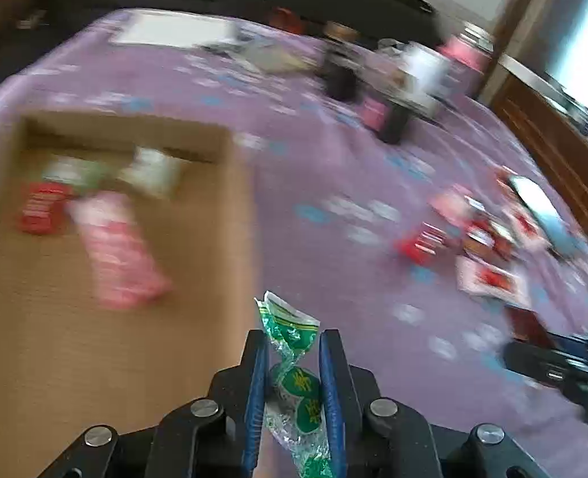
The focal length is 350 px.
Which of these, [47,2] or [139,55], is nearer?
[139,55]

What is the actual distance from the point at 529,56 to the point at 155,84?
5.291 feet

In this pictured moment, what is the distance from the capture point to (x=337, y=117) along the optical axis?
43.2cm

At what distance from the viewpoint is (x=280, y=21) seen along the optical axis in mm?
1082

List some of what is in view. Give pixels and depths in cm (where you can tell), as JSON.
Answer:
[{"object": "green-and-clear candy strip", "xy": [295, 383]}, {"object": "cardboard box", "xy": [247, 240], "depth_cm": 20.8}, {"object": "red packet", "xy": [41, 215], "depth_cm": 19.8}, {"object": "pink packet", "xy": [119, 254], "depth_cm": 19.3}, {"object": "pale packet", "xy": [150, 172], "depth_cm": 25.5}]

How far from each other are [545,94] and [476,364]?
138.2cm

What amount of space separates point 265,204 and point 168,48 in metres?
0.360

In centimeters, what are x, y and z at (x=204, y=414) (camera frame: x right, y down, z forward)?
(-2.0, 4.0, 7.1)

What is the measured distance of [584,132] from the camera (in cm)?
87.8

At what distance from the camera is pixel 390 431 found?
0.219 ft

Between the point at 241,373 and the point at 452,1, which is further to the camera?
the point at 452,1

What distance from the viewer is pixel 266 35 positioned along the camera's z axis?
584 mm

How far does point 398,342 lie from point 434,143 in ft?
1.123

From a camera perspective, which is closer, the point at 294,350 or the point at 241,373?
the point at 241,373

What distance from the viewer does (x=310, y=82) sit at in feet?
1.647

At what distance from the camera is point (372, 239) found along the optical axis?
0.301 metres

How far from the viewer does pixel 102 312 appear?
0.184 m

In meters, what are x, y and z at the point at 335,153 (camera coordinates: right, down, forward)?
(0.044, -0.092, 0.368)
